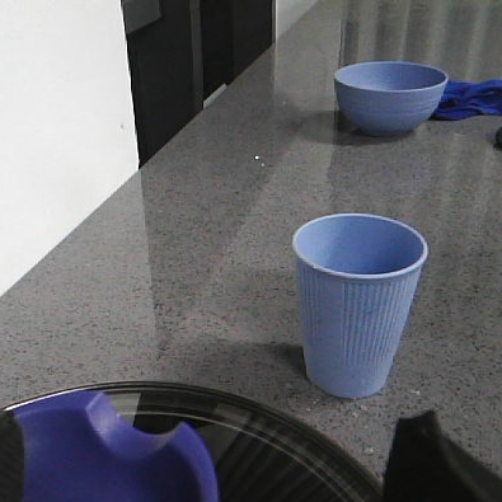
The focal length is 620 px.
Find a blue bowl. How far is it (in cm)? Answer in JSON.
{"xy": [386, 98], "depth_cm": 80.5}
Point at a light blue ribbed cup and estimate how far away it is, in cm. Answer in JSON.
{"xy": [361, 261], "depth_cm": 43.7}
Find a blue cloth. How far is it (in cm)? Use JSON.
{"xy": [500, 95], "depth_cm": 92.7}
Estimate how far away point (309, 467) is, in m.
0.207
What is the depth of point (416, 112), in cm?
82.5
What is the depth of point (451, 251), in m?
0.599
